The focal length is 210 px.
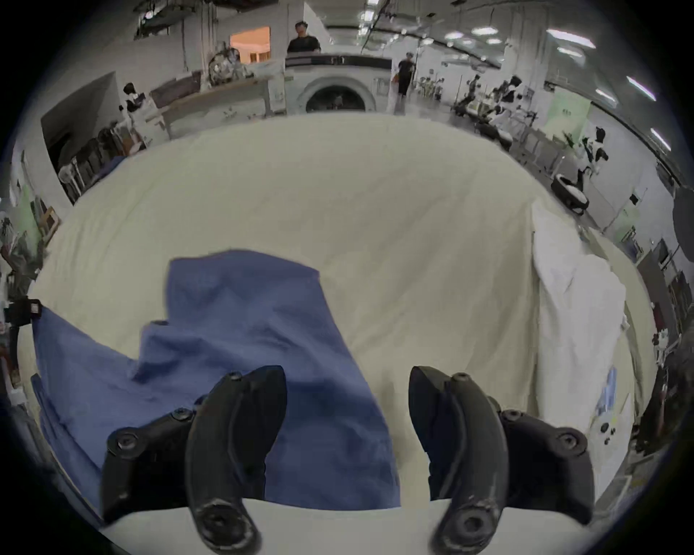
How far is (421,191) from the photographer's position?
0.860 ft

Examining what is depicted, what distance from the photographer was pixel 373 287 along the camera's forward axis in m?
0.176

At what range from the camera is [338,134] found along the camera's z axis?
1.257 ft

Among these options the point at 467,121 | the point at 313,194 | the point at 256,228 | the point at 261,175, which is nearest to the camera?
the point at 256,228

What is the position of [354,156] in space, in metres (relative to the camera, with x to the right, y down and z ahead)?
(0.012, -0.208, 0.313)

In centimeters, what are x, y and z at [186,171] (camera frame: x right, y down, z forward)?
(-33.5, -22.1, 30.4)

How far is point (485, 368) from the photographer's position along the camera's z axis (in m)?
0.136

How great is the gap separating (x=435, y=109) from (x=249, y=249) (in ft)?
21.797

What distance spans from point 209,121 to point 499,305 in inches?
94.14

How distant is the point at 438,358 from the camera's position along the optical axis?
143 mm

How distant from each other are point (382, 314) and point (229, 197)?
0.832ft

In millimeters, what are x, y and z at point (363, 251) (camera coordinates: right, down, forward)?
(16, -25, 198)

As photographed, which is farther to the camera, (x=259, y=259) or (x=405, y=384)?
(x=259, y=259)

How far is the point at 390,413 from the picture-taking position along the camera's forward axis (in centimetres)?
12.2

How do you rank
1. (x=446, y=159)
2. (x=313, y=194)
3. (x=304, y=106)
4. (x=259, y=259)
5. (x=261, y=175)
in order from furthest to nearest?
(x=304, y=106) → (x=446, y=159) → (x=261, y=175) → (x=313, y=194) → (x=259, y=259)

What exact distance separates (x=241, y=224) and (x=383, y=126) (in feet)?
1.527

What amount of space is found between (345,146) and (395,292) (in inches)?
12.35

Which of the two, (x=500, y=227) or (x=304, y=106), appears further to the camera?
(x=304, y=106)

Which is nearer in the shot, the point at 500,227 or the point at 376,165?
the point at 500,227

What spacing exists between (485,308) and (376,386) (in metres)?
0.126

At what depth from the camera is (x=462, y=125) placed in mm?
3354

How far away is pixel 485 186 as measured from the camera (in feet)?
0.982

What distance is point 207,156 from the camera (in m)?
0.337
